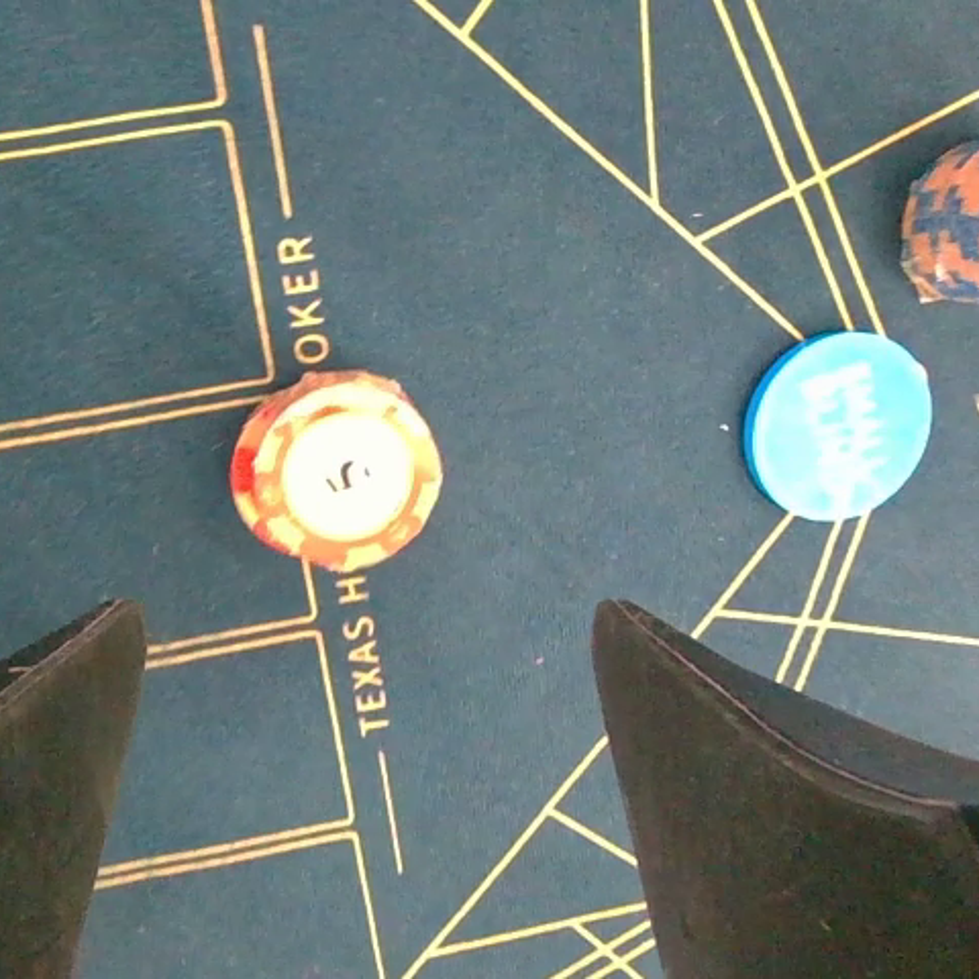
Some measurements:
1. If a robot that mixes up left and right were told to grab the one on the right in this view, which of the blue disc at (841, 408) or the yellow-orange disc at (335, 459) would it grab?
the yellow-orange disc
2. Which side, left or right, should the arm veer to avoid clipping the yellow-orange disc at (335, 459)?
right
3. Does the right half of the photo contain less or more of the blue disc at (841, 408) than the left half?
more
